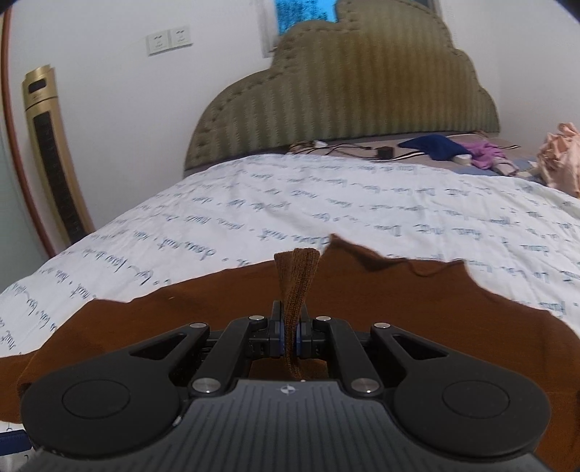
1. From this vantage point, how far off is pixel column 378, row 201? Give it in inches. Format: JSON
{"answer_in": 16.6}
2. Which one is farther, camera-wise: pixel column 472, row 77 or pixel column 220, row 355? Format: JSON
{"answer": "pixel column 472, row 77"}
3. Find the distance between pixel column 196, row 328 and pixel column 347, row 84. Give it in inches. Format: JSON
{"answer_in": 45.6}
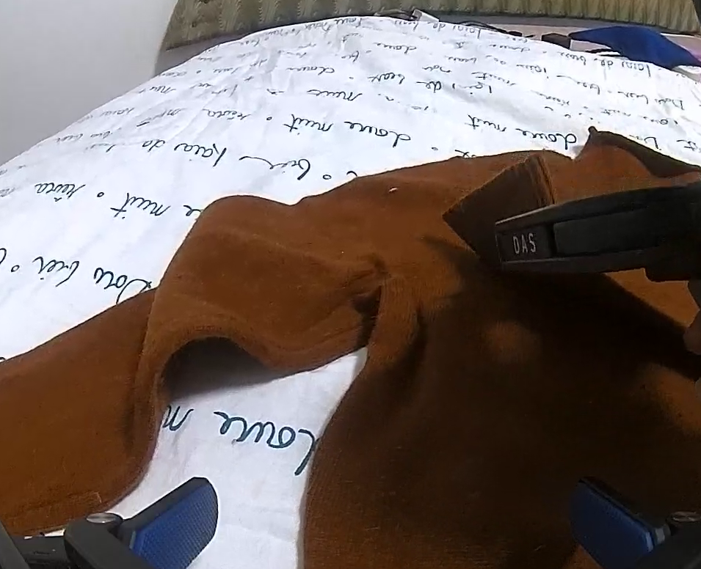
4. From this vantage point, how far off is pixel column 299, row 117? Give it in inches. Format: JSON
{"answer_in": 15.9}
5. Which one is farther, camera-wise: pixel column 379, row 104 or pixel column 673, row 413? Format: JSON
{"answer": "pixel column 379, row 104"}
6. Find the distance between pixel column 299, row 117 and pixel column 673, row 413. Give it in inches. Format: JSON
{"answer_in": 12.8}
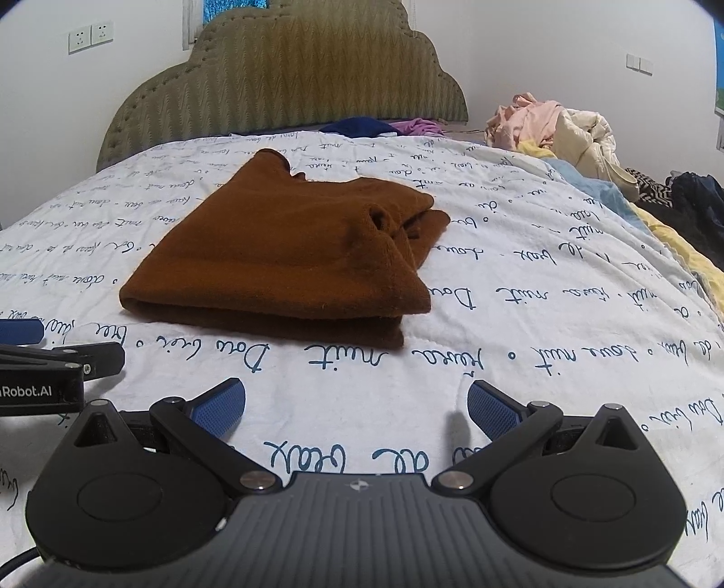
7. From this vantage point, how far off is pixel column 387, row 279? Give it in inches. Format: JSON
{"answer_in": 6.8}
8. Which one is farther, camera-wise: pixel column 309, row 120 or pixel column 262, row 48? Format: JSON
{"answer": "pixel column 309, row 120"}
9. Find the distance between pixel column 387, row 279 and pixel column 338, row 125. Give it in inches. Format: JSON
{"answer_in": 43.0}
